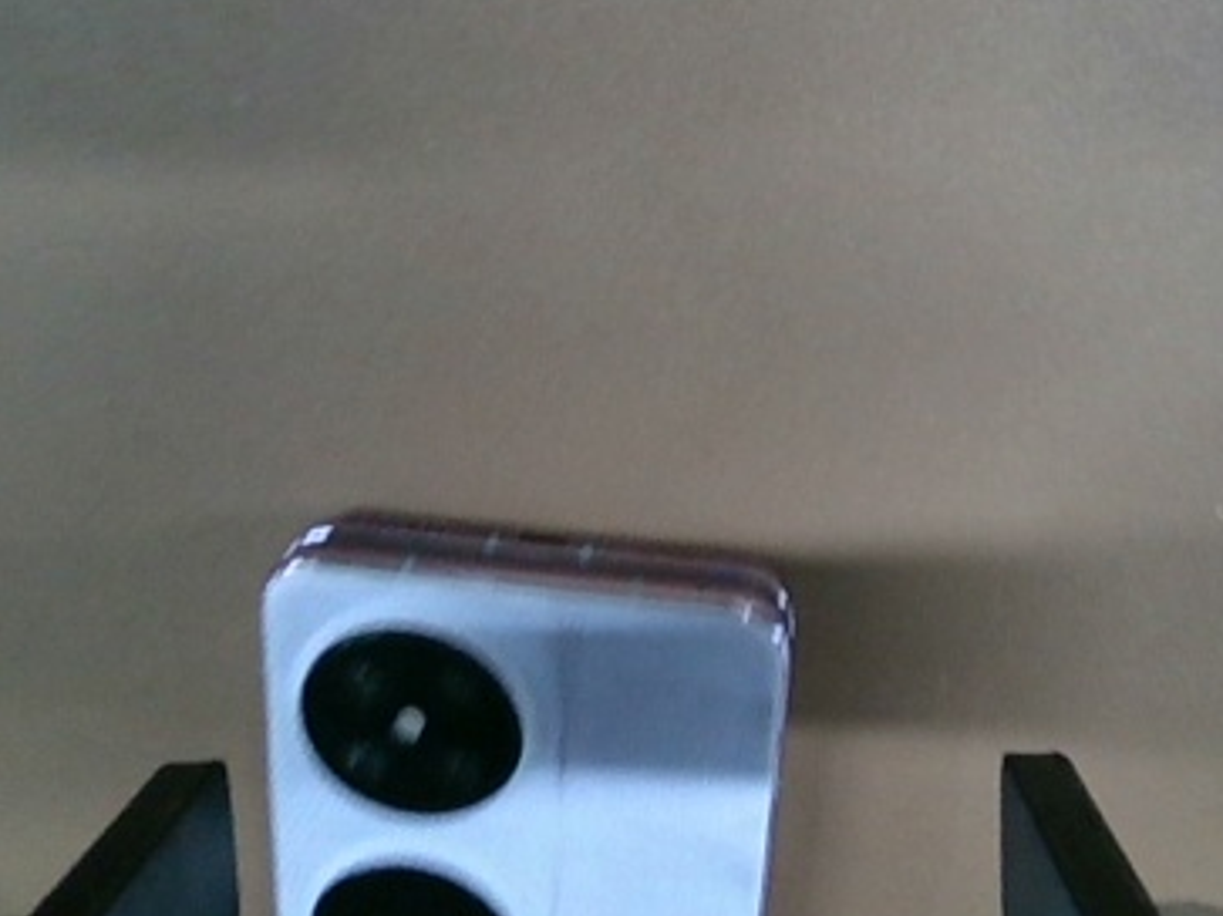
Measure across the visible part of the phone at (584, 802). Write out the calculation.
Real span ≈ 7.2 cm
Edge pixels: (271, 773), (774, 821)
Apparent span = sqrt((774 - 271)^2 + (821 - 773)^2) = 505 px
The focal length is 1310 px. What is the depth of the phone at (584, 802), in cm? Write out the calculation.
Distance = focal length * real span / apparent span = 1310 * 7.2 / 505 = 18.7 cm
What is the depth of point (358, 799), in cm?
18.5
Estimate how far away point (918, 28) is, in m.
0.165
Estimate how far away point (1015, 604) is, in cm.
18.8
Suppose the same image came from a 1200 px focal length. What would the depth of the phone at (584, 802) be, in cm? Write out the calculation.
Distance = focal length * real span / apparent span = 1200 * 7.2 / 505 = 17.1 cm
